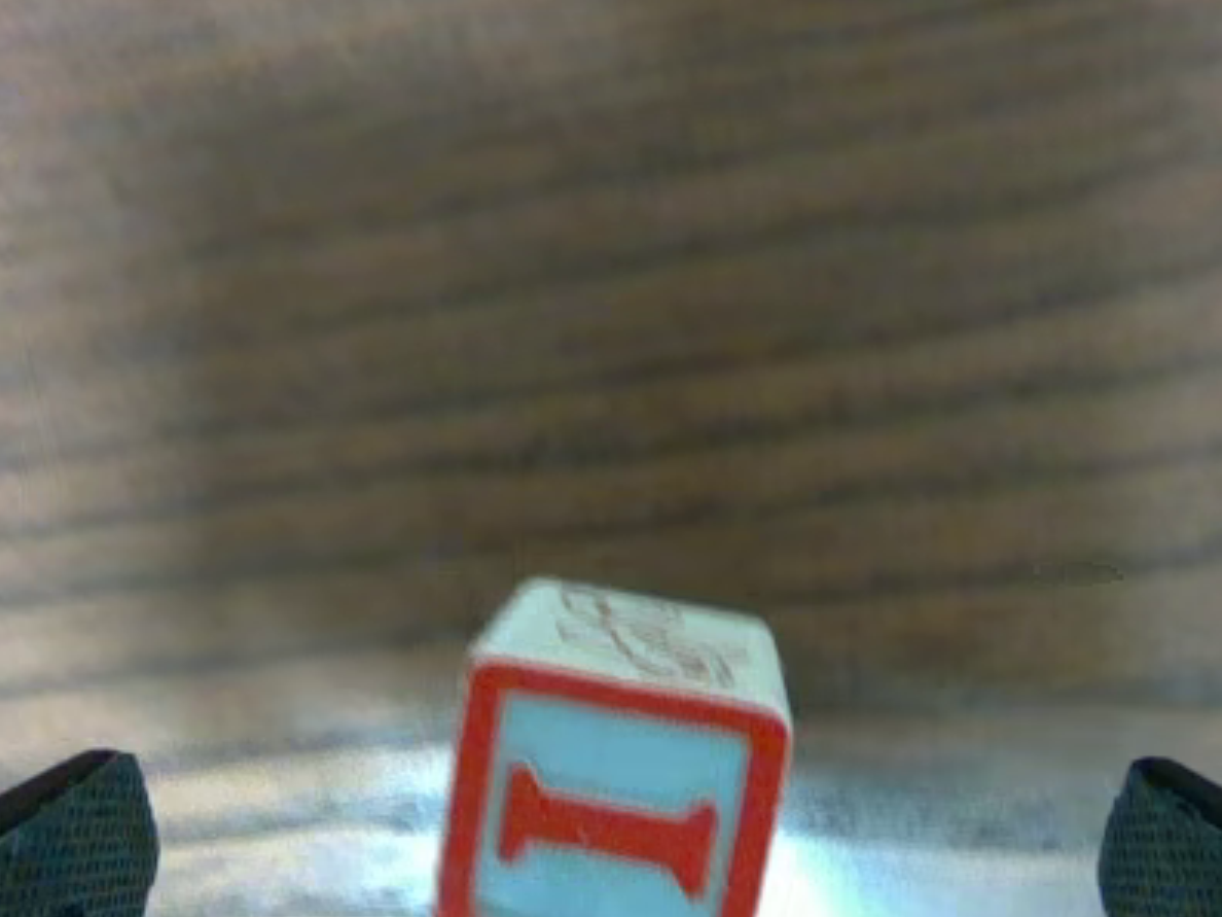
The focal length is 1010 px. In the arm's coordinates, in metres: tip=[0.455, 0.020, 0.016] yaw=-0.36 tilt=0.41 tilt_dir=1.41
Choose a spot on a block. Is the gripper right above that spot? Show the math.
Block: pixel (621, 767)
Going straight down, the gripper lands at: (609, 810)
Offset right in the image ~ 0.002 m
Offset up in the image ~ 0.007 m
Image right, in the arm's axes = (cos(yaw), sin(yaw)) = (cos(-0.36), sin(-0.36)) = (0.936, -0.352)
Image up, in the arm's axes = (-sin(yaw), cos(yaw)) = (0.352, 0.936)
Move = offset right * image right + offset up * image up = 0.002 * (0.936, -0.352) + 0.007 * (0.352, 0.936) = (0.004, 0.006) m
Goal = tip + move = (0.455, 0.020) + (0.004, 0.006) = (0.459, 0.026) m
Length of the move = sqrt(0.004**2 + 0.006**2) = 0.007 m
Lined up (within 0.02 m)? 0.007 < 0.02, so yes
